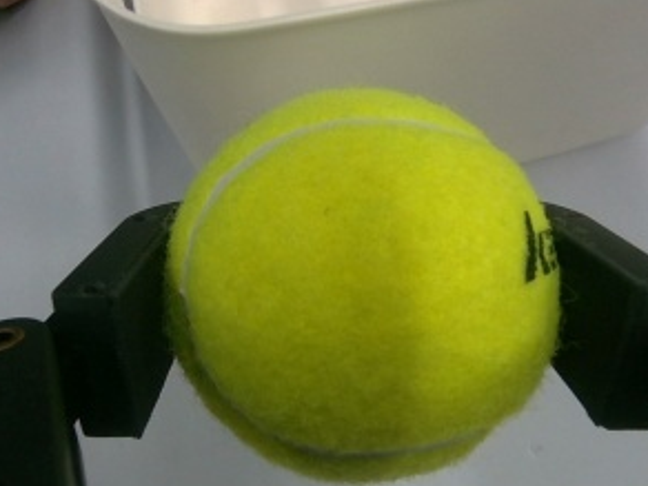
> Which of the two, the ball at (362, 282) or the spot at (12, 251), is further from the camera? Not visible? Then just say "can't see it".
spot at (12, 251)
> What's the camera's distance to the spot at (245, 316) (mm)? Just the number.
74
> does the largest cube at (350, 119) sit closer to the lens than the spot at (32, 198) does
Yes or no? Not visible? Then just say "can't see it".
can't see it
> What depth does the camera see the spot at (298, 396) at (mm)? Just the number.
74
